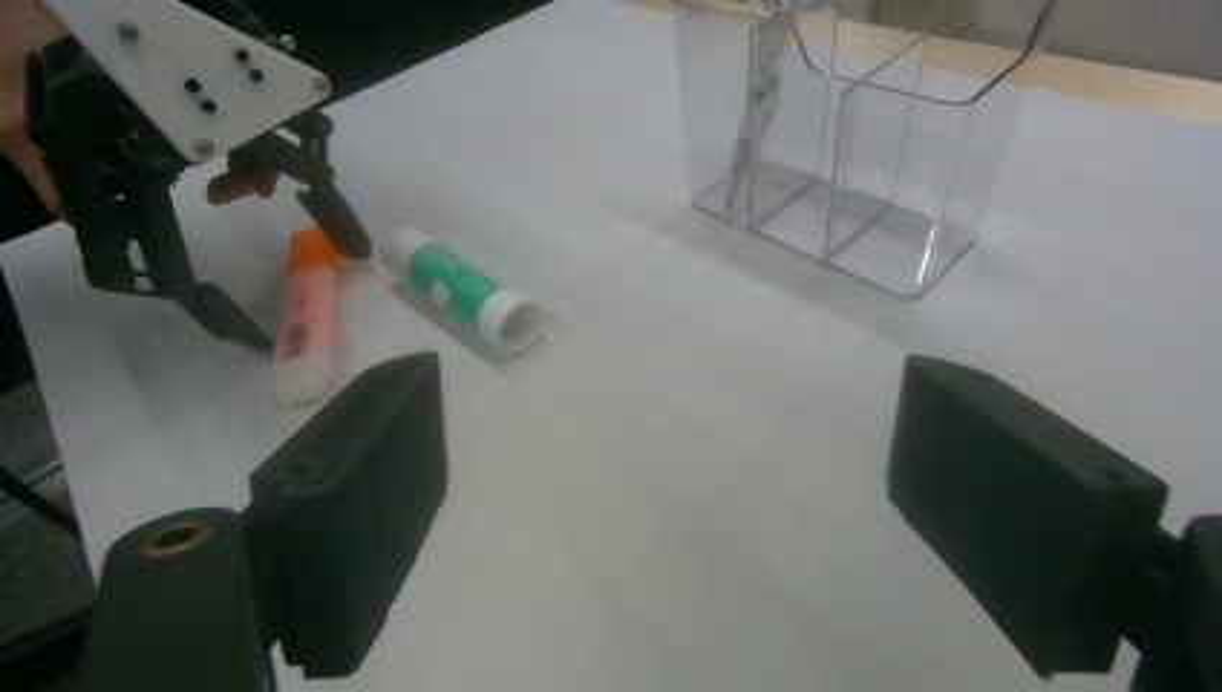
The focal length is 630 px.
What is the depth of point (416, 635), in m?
0.193
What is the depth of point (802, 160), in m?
0.256
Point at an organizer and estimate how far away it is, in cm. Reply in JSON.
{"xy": [854, 96], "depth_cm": 22.1}
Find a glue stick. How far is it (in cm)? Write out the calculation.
Pixel: (465, 292)
Endpoints: (448, 308), (474, 269)
Size in pixels = √((474 − 448)² + (308 − 269)²) = 47 px
Actual size ≈ 2.0 cm
Depth = focal length × actual size ÷ size in pixels = 630 × 2.0 ÷ 47 = 26.8 cm
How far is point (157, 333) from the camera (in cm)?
31.8
